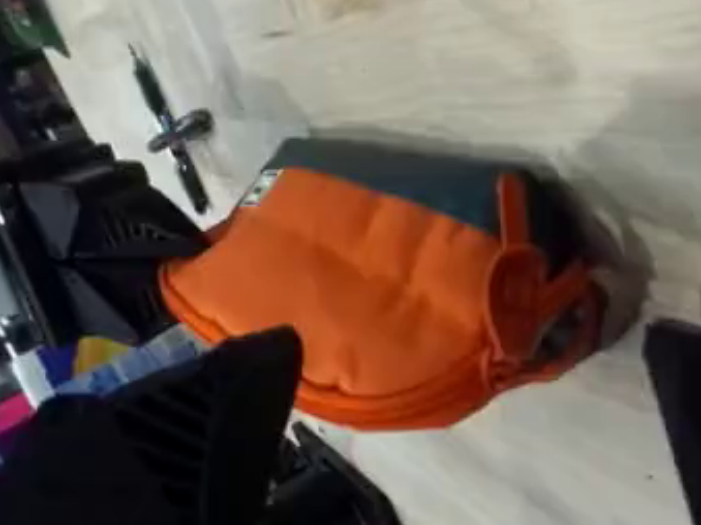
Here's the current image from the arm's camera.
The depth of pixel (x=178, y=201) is 30.3in.
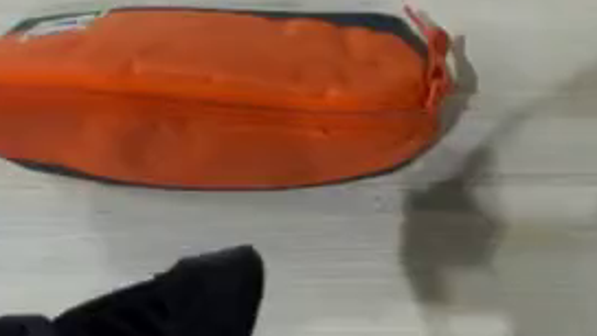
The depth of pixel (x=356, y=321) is 16.1in.
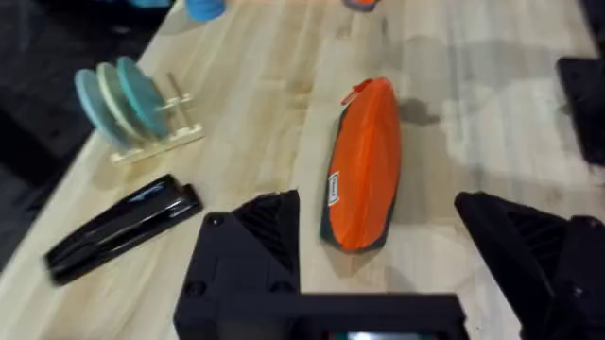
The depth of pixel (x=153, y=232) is 16.5in.
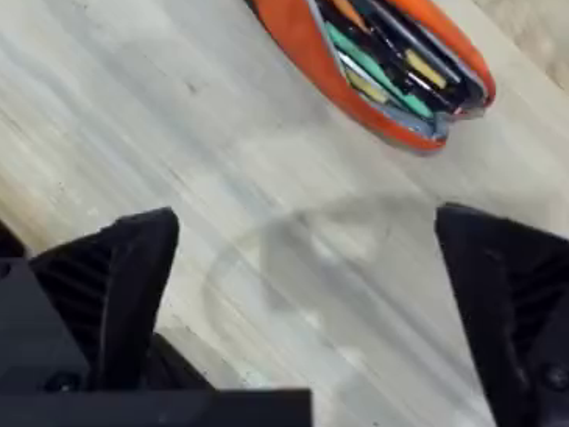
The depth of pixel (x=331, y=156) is 18.5in.
